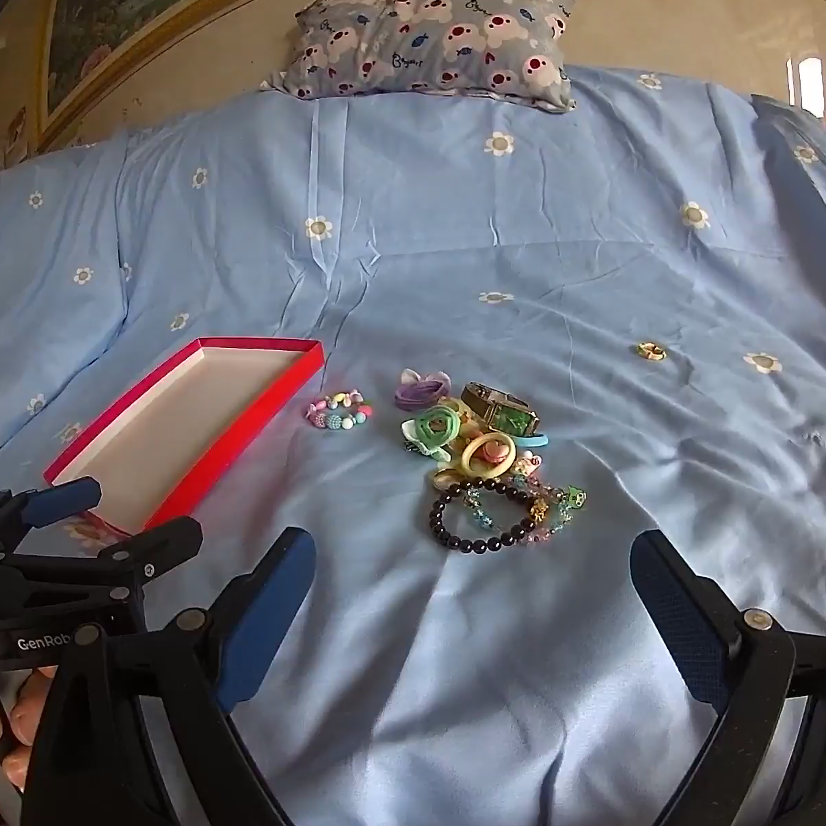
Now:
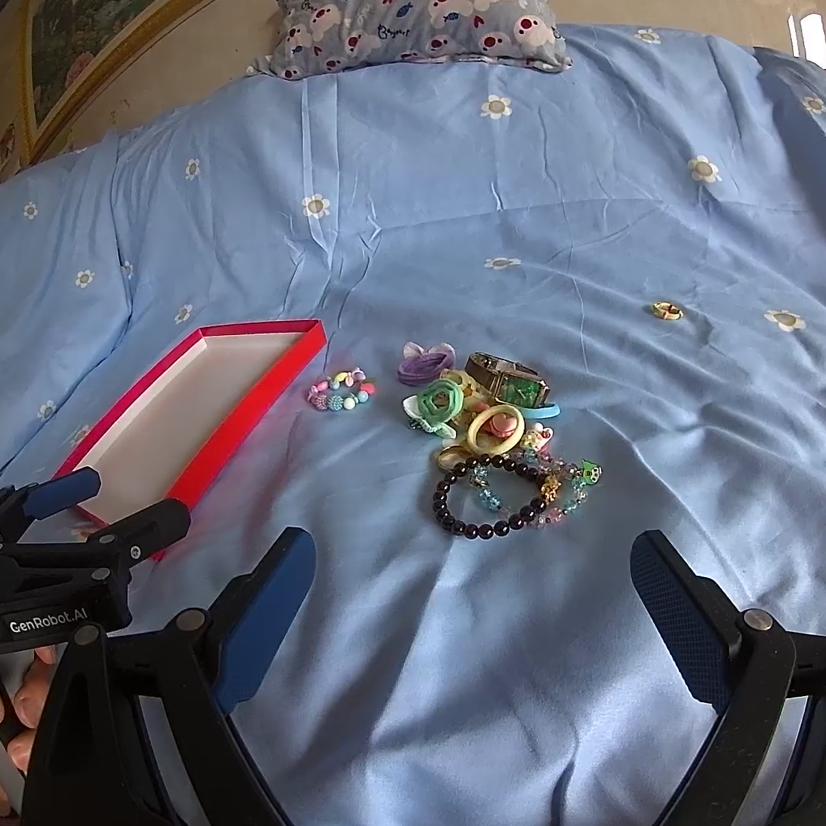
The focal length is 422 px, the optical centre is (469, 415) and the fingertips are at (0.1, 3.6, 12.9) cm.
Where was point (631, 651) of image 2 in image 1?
[613, 654]
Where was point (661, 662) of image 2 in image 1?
[640, 664]
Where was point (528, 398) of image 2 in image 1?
[519, 427]
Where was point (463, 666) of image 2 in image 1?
[459, 667]
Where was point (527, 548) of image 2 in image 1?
[517, 563]
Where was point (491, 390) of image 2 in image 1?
[485, 419]
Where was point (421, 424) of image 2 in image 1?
[418, 446]
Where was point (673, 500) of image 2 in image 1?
[652, 524]
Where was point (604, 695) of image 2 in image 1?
[589, 692]
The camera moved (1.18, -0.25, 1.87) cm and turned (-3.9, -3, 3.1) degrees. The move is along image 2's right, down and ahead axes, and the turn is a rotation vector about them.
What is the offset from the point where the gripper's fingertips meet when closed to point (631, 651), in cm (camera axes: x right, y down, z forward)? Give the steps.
In image 1: (613, 654)
Lens distortion: large, but it has little effect on this depth
With the camera's turn undone = (613, 654) rotated by (3.9, 3, -3.1) degrees = (644, 613)
Shift in y = 613 − 651 = -38 px
Pixels from centre = 613 − 415 = 198 px
Depth = (focal length × move down − pixels from centre × move ahead) / shift = (422 × (-0.25) − 198 × 1.87) / (-38) = (-105.5 − 370.26) / (-38) = -475.76 / (-38) = 12.5 cm
Right of the camera ≈ 5.8 cm
Down from the camera ≈ 8.4 cm
Offset = (right, down, depth) − fingertips = (5.8, 8.4, 12.5) − (0.1, 3.6, 12.9) = (5.7, 4.8, -0.4) cm
Between the fingers? no
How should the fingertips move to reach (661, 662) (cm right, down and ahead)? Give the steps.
In image 1: (640, 664)
Lens distortion: large, but it has little effect on this depth
With the camera's turn undone = (640, 664) rotated by (3.9, 3, -3.1) degrees = (672, 622)
Shift in y = 622 − 662 = -40 px
Pixels from centre = 622 − 415 = 207 px
Depth = (focal length × move down − pixels from centre × move ahead) / shift = (422 × (-0.25) − 207 × 1.87) / (-40) = (-105.5 − 387.09) / (-40) = -492.59 / (-40) = 12.3 cm
Right of the camera ≈ 7.0 cm
Down from the camera ≈ 9.0 cm
Offset = (right, down, depth) − fingertips = (7.0, 9.0, 12.3) − (0.1, 3.6, 12.9) = (6.9, 5.4, -0.6) cm
Between the fingers? no
